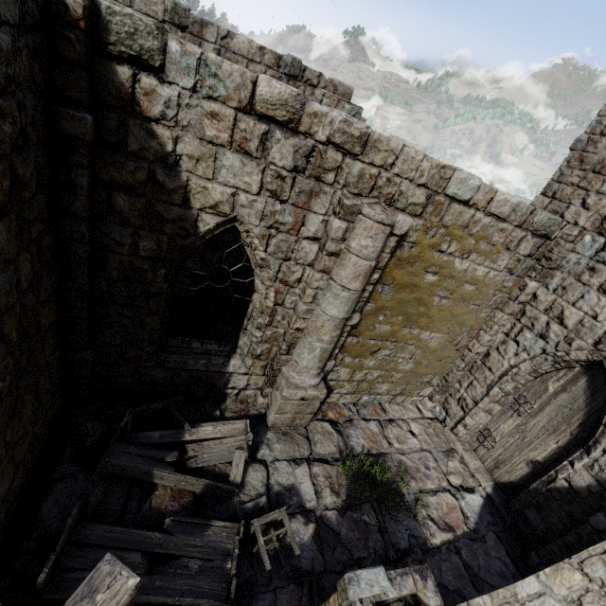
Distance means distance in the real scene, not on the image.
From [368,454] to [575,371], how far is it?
15.8 ft

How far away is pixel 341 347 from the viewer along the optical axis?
6.89 m

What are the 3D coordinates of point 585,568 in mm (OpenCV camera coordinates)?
(4267, 4010, 4574)

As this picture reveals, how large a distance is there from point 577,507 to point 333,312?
20.1ft

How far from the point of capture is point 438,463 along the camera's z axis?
7.67m

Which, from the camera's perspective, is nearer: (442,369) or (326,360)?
(326,360)

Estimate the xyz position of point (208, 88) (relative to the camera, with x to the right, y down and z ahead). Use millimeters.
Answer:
(-1139, -2592, 3662)

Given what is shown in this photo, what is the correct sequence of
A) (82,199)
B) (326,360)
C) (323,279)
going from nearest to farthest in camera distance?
(82,199) → (323,279) → (326,360)

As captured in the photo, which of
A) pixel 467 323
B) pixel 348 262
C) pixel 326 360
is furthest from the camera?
pixel 467 323

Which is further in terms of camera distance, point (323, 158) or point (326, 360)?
point (326, 360)

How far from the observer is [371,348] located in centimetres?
720

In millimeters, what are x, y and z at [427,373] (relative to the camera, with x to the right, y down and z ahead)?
(3480, 1972, 8469)

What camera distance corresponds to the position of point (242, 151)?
163 inches

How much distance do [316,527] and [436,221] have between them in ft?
19.5

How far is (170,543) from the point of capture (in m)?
4.26

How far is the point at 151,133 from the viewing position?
3.78m

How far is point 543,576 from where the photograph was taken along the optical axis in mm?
4719

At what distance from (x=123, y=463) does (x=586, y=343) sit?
8.92 m

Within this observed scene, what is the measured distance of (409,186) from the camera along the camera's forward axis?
5047 mm

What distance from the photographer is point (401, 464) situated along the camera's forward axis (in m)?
7.21

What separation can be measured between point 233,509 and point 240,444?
1.03 metres

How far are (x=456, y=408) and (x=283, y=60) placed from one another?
999cm
